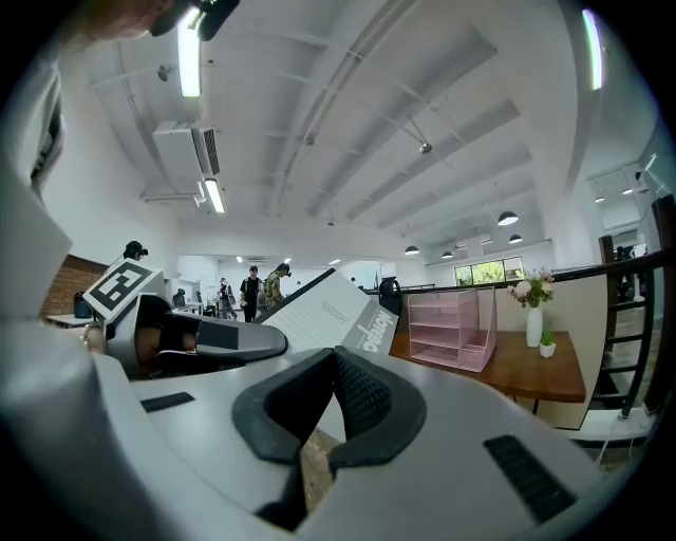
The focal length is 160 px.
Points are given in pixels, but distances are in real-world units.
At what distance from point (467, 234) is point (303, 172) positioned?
616.3 centimetres

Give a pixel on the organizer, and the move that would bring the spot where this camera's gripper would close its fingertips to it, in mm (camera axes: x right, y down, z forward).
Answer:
(451, 328), offset (441, 178, 392)

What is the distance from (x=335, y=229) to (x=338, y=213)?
54.9cm

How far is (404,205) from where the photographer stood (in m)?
4.683

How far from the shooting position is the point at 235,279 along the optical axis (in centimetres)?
567.6

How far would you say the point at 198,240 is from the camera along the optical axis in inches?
146.03

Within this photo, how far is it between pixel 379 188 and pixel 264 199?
3.116 metres

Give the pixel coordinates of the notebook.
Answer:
[329, 312]

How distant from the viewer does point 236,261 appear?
573.3cm

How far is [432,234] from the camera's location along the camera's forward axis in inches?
223.90

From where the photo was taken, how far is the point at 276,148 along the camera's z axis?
236.3 cm

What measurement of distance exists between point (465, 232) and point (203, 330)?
7.344m

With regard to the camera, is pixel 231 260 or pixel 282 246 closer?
pixel 282 246

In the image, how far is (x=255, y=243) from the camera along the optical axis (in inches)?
172.71

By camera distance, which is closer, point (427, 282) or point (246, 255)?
point (246, 255)

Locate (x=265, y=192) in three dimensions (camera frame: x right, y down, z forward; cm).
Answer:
(-174.1, -183.5, 358.1)

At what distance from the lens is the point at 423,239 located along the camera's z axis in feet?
19.897

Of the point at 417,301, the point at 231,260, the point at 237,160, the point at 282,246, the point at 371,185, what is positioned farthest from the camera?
the point at 231,260

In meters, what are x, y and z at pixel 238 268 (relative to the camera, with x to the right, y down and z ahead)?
(-3.856, 0.096, 5.744)
